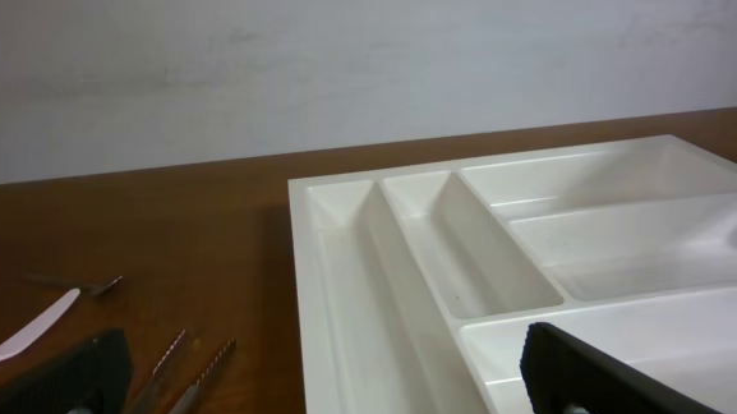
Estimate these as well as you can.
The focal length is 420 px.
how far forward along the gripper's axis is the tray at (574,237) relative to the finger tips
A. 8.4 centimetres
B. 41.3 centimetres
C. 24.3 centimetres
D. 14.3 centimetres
C. 24.3 centimetres
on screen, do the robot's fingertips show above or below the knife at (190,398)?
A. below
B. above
B. above
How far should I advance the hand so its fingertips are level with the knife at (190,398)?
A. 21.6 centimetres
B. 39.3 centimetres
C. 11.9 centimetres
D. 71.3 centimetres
C. 11.9 centimetres
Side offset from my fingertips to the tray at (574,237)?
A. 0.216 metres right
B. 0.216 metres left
A. 0.216 metres right
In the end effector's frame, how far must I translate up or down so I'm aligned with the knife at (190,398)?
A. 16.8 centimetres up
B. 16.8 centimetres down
B. 16.8 centimetres down
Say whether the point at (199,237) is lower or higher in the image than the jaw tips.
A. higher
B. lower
A. higher
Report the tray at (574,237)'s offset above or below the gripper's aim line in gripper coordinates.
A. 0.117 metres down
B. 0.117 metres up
A. 0.117 metres down
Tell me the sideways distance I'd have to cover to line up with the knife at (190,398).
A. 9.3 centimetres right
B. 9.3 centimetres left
B. 9.3 centimetres left
